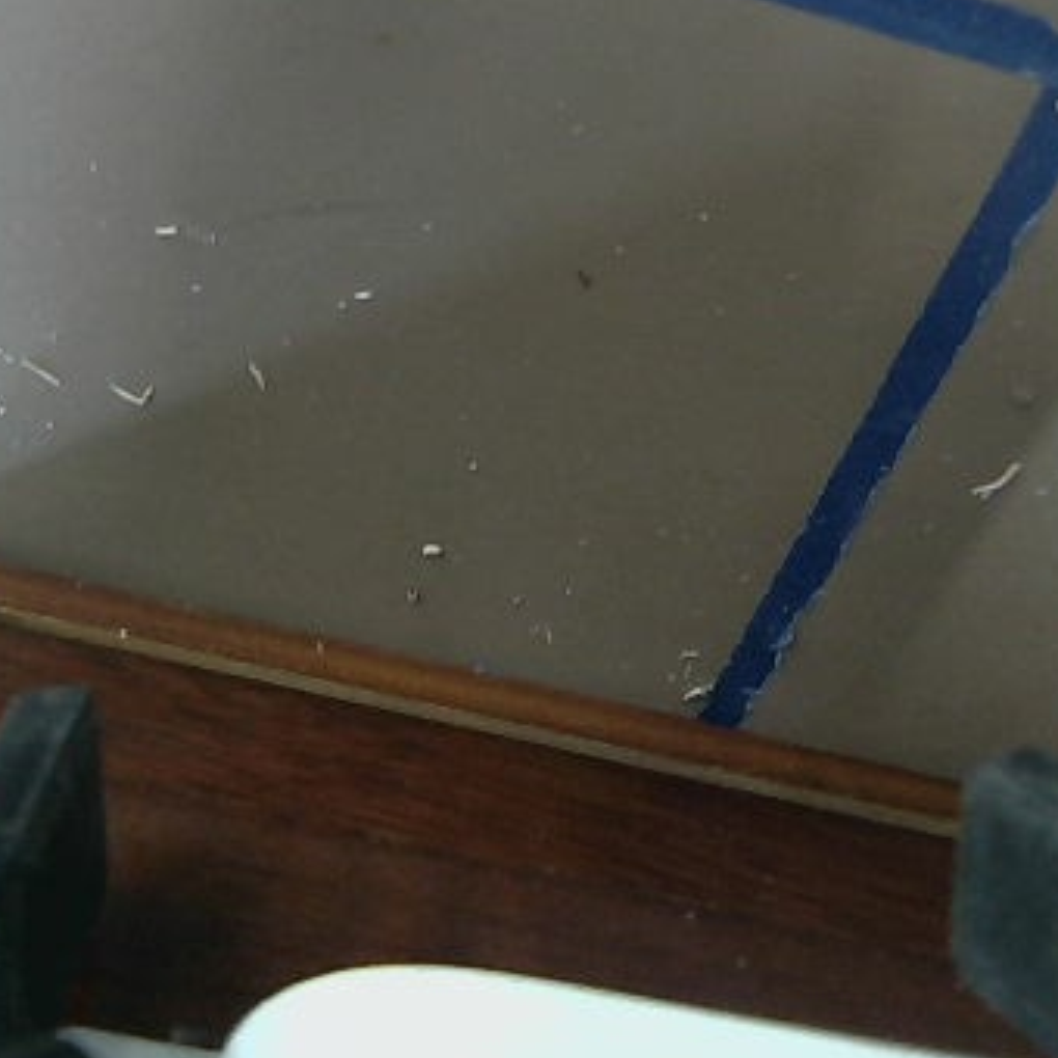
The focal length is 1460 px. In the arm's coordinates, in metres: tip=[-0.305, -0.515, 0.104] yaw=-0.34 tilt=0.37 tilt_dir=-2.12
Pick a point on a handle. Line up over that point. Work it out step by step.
Handle: at (592, 1031)
Where the gripper would land: (555, 229)
Gap right in the picture ≈ 0.008 m
Gap up in the picture ≈ -0.056 m
Picture right, in the arm's axes = (cos(yaw), sin(yaw)) = (cos(-0.34), sin(-0.34)) = (0.943, -0.333)
Picture up, in the arm's axes = (-sin(yaw), cos(yaw)) = (0.333, 0.943)
Move = gap right × picture right + gap up × picture up = 0.008 × (0.943, -0.333) + (-0.056) × (0.333, 0.943) = (-0.011, -0.055) m
New position = tip + move = (-0.305, -0.515) + (-0.011, -0.055) = (-0.316, -0.570) m
Distance to move = √((-0.011)² + (-0.055)²) = 0.056 m
Already lined up (within 0.02 m)? 0.056 ≥ 0.02, so no
